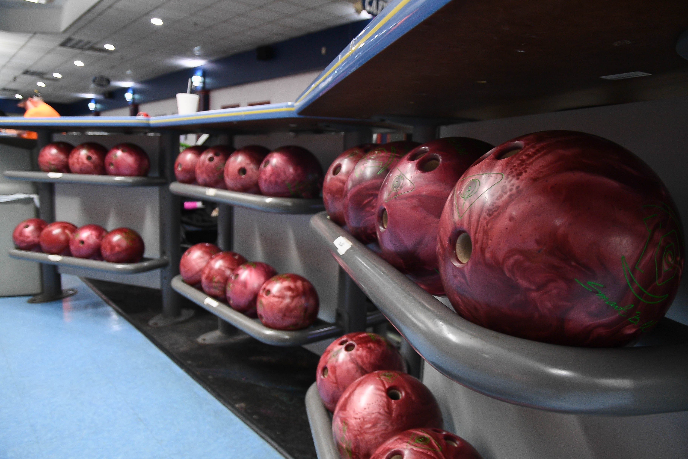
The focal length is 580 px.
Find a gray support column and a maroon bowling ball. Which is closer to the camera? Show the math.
Gray support column: pixel (170, 235), depth ~ 248.3 cm
Maroon bowling ball: pixel (421, 206), depth ~ 87.0 cm
Compare the depths: 87.0 < 248.3
Closer to the camera: maroon bowling ball
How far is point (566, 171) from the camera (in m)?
0.648
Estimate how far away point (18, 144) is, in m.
3.031
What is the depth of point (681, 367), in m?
0.622
